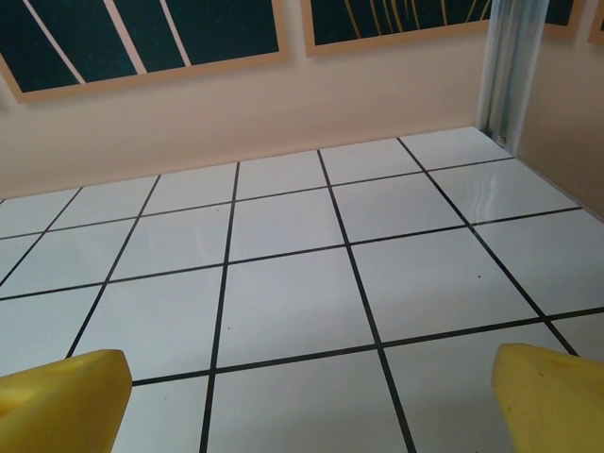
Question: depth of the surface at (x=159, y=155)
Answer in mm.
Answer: I'd estimate 492mm.

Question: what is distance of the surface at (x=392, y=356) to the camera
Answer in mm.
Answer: The camera is 213mm from the surface at (x=392, y=356).

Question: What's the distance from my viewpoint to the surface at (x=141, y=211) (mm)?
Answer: Its depth is about 393mm.

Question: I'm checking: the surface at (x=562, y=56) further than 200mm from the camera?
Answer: Yep.

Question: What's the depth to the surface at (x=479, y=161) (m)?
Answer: Looks like 0.386m.

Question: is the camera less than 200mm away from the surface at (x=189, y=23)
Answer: Nope.

